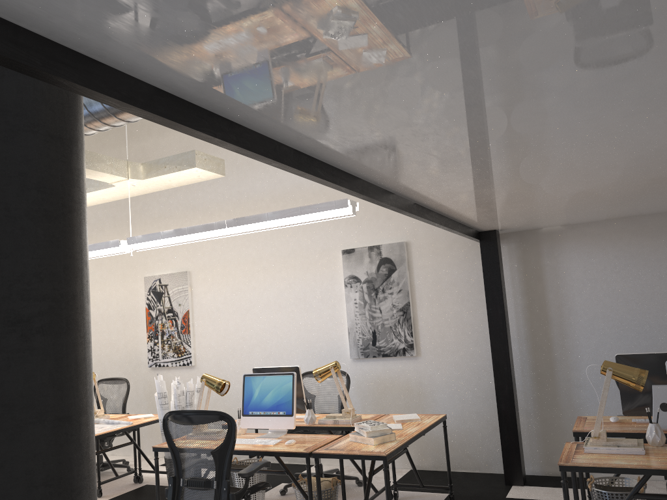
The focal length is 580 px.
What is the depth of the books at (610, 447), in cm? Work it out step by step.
Edges: (584, 445), (643, 446)
Real size ~ 33.9 cm
Size in the image = sqrt((643 - 584)**2 + (446 - 445)**2) = 59 px
Distance = focal length * real size / size in the image = 580 * 33.9 / 59 = 333.3 cm
